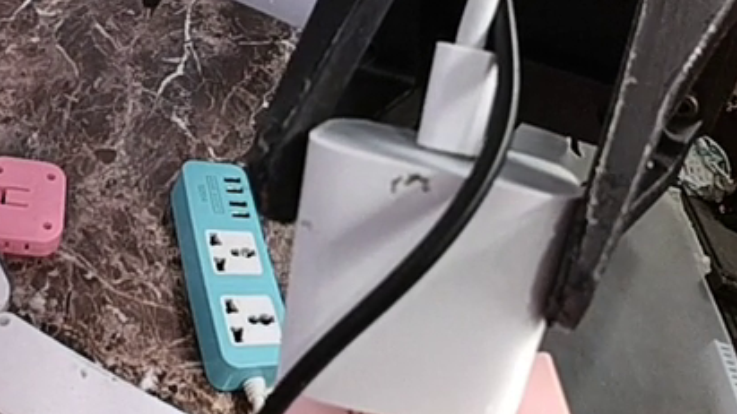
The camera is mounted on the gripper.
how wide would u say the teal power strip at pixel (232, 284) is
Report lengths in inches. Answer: 2 inches wide.
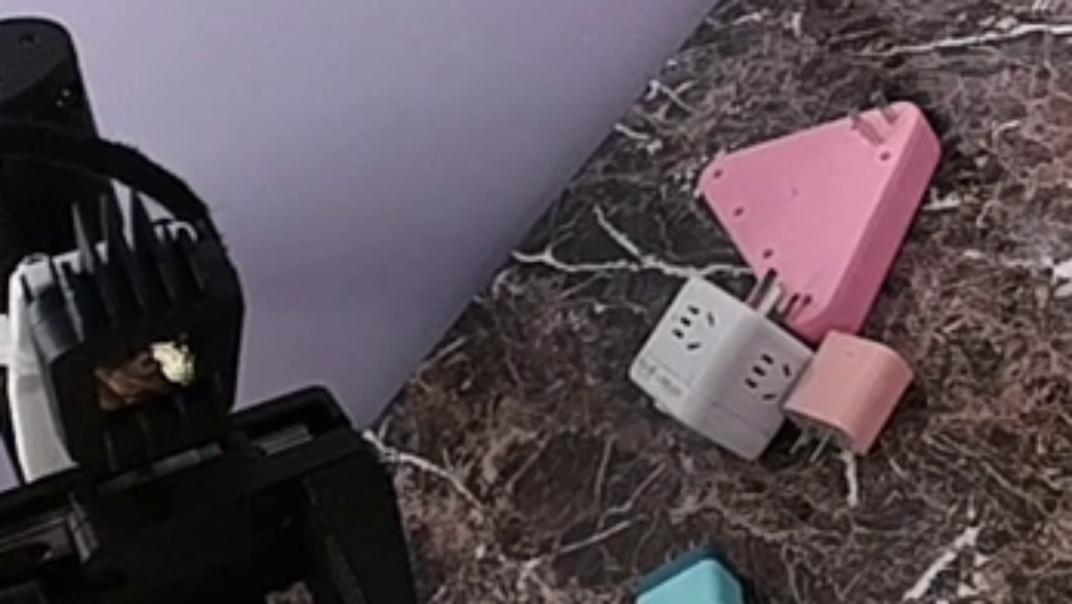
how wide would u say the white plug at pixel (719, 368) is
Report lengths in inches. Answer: 3 inches wide.
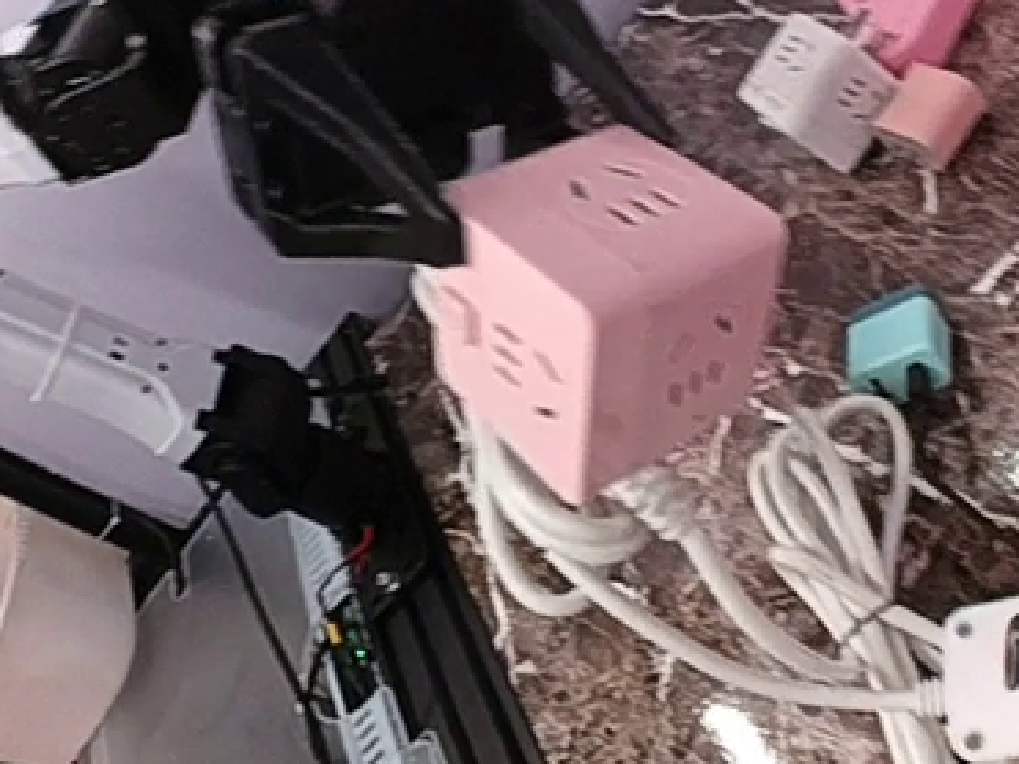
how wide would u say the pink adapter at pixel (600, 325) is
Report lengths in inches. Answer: 3 inches wide.
